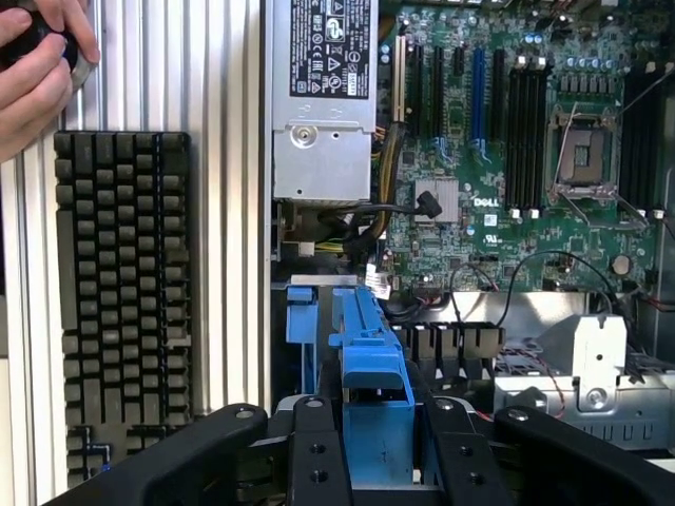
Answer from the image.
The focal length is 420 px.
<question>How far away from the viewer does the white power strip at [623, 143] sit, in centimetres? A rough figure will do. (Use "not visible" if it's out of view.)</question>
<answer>not visible</answer>
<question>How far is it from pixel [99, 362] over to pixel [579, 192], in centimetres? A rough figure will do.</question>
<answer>approx. 51 centimeters</answer>
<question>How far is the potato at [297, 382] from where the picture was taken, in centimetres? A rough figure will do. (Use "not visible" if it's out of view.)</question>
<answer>not visible</answer>
